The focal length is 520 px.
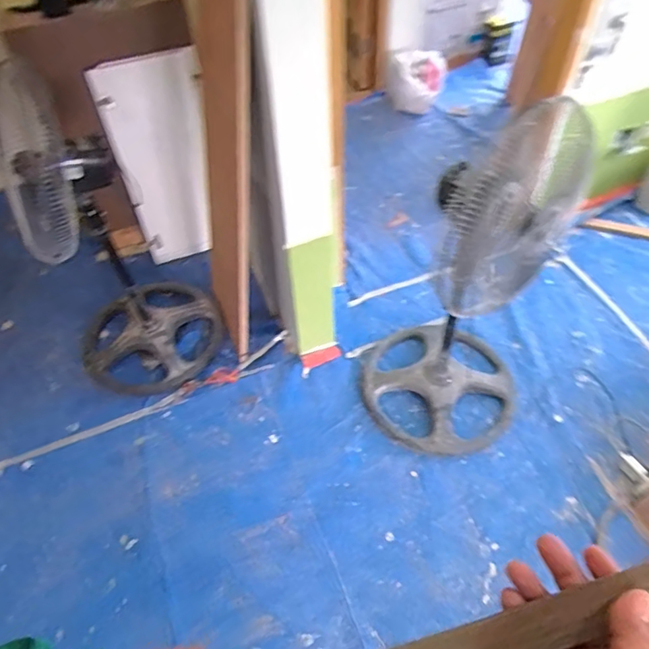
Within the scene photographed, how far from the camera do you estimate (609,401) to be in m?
1.633

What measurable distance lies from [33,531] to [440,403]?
1.231 metres

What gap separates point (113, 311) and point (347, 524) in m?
1.172

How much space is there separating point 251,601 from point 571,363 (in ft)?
4.046

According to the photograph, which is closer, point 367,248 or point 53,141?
point 53,141

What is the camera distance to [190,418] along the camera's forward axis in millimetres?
1640

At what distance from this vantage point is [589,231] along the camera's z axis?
2115mm

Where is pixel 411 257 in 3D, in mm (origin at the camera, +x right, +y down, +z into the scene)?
(343, -265, 2057)

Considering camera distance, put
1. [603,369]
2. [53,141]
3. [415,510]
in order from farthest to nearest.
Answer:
[603,369]
[415,510]
[53,141]

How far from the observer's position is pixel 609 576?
0.341 meters

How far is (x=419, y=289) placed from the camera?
6.346ft

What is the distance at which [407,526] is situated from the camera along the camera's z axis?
4.659 feet

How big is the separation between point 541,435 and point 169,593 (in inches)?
44.83

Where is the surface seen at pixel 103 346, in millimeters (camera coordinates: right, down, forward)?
(-813, 81, 1896)

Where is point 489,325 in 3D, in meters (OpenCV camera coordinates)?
(0.567, 0.003, 1.795)

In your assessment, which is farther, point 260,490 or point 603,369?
point 603,369

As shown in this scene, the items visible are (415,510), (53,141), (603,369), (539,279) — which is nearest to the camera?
(53,141)

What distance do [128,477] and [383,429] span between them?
775 millimetres

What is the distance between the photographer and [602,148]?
207.0 cm

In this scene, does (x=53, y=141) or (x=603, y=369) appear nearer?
(x=53, y=141)

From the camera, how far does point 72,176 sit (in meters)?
1.316

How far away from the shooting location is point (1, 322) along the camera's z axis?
2019mm

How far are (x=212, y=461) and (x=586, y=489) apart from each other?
1.076 meters
